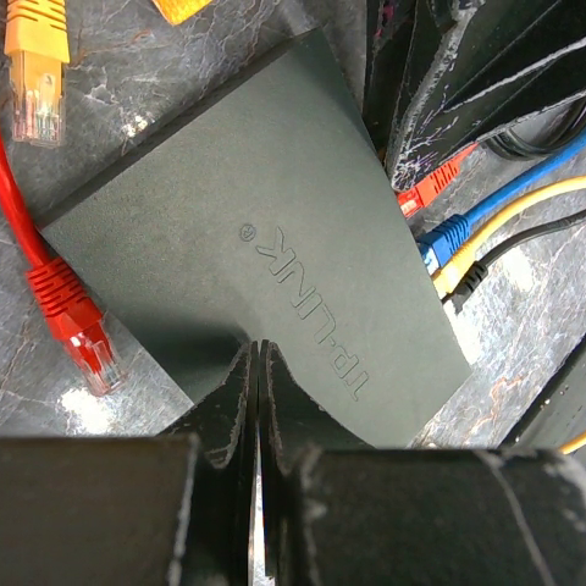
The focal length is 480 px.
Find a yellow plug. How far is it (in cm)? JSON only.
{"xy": [36, 31], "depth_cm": 11.8}
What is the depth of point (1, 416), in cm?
14.6
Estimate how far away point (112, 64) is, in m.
0.138
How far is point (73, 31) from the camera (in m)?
0.131
